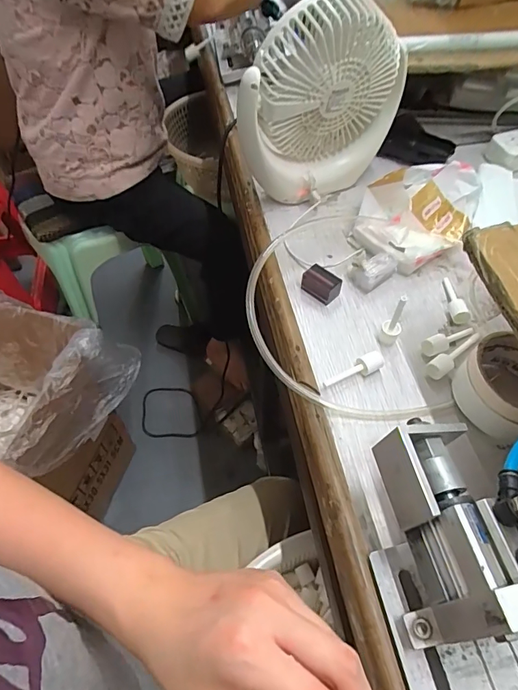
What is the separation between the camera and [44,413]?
2.241 ft

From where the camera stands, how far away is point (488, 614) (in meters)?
0.242

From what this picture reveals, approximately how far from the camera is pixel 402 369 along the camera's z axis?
17.36 inches

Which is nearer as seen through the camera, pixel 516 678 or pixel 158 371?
pixel 516 678

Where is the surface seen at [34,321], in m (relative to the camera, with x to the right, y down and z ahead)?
(-0.415, -0.043, 0.824)

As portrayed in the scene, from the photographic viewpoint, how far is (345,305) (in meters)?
0.492

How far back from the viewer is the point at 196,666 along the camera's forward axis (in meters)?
0.206

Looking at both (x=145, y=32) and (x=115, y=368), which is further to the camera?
(x=115, y=368)

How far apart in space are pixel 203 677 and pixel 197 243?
0.771 meters

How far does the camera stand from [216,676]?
0.200 meters

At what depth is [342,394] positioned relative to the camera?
427 mm

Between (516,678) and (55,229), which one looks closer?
(516,678)

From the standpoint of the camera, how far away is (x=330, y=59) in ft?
1.470

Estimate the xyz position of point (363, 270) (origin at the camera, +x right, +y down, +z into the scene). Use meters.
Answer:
(0.115, -0.082, 0.487)

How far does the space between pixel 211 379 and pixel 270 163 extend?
2.433 ft

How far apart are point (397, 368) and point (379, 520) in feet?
0.490

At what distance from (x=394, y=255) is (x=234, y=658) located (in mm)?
424

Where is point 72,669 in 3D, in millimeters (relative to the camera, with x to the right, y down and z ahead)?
(-87, 152, 209)

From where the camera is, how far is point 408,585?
0.313 metres

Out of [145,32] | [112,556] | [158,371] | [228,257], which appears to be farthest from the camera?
[158,371]

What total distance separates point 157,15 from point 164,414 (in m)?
0.882

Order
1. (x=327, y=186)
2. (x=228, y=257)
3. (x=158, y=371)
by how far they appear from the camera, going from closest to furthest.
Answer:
(x=327, y=186) → (x=228, y=257) → (x=158, y=371)

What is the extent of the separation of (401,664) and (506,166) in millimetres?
612
